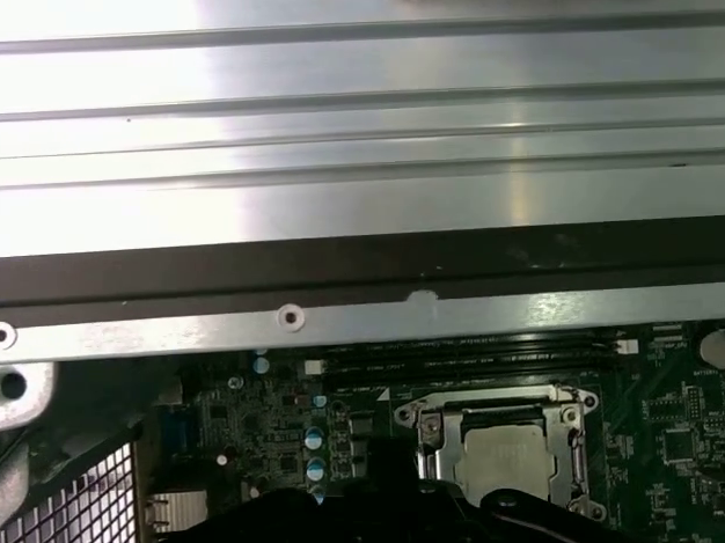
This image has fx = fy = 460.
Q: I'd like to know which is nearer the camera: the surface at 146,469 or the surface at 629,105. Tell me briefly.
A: The surface at 146,469, by the look of it.
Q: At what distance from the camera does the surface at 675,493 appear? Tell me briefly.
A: Roughly 230 mm from the viewpoint.
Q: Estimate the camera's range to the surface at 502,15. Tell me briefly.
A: I'd estimate 259 mm.
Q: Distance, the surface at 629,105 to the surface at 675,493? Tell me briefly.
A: roughly 208 mm
